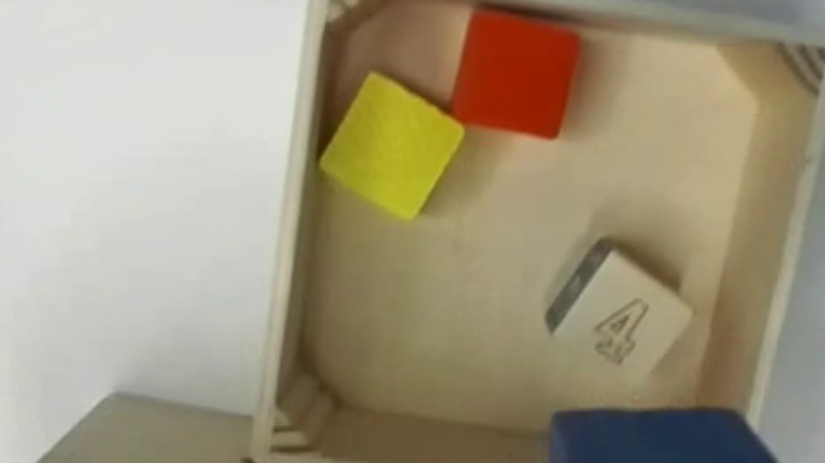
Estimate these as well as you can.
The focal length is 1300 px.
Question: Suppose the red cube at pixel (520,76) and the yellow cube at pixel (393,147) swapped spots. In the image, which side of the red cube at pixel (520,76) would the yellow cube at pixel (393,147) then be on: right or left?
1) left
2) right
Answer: 2) right

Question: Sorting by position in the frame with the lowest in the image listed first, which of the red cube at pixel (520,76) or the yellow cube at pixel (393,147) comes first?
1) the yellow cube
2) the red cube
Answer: 1) the yellow cube

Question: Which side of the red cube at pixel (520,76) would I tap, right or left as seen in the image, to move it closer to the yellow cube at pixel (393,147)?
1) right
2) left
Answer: 1) right

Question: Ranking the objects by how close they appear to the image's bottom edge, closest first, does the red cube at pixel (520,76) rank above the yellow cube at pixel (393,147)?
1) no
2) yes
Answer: 1) no

